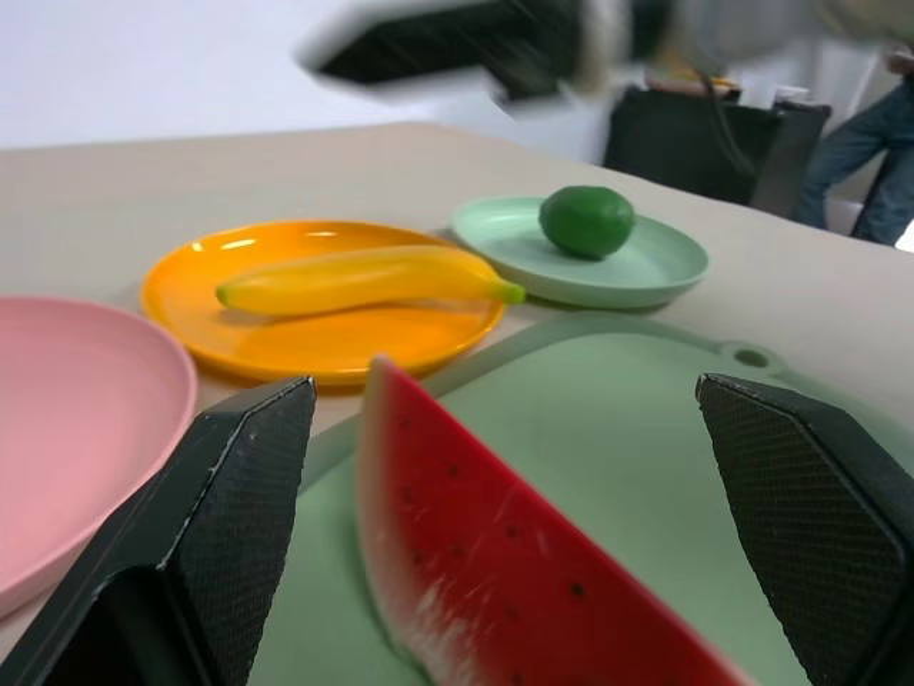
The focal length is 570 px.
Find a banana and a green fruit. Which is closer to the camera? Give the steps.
Banana: pixel (364, 276), depth ≈ 31.4 cm
Green fruit: pixel (586, 220), depth ≈ 40.3 cm
Depths: 31.4 < 40.3
Closer to the camera: banana
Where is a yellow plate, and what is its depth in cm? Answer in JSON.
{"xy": [330, 336], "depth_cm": 30.4}
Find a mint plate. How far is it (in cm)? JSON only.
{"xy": [671, 263], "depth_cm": 42.7}
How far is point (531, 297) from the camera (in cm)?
36.6
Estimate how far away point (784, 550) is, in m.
0.08
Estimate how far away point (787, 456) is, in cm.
7.6
